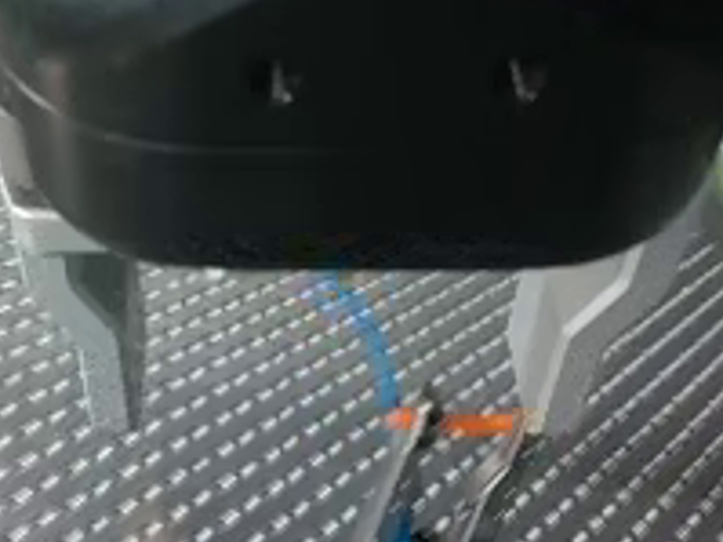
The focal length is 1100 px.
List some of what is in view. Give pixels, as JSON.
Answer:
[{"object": "clip", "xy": [437, 489]}]

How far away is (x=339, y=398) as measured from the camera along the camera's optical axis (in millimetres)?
504

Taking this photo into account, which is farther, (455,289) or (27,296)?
(455,289)

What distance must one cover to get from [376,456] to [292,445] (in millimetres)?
38

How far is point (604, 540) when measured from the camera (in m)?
0.469

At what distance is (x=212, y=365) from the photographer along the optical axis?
50.3cm

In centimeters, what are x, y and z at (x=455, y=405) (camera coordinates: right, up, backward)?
(4.4, -6.3, -52.2)

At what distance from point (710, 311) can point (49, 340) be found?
0.389 meters

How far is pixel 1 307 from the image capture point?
495 mm

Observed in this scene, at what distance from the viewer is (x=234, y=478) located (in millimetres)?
440

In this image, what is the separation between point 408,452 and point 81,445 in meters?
0.230

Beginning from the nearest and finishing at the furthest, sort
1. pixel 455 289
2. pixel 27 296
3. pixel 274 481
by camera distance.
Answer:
pixel 274 481, pixel 27 296, pixel 455 289

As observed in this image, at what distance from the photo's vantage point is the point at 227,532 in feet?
1.354

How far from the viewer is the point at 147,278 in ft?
1.792

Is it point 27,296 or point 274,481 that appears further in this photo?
point 27,296

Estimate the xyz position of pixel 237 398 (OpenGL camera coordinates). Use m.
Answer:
(-0.055, -0.056, -0.485)

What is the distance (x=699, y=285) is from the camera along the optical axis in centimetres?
69.4

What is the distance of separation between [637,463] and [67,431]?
262 millimetres
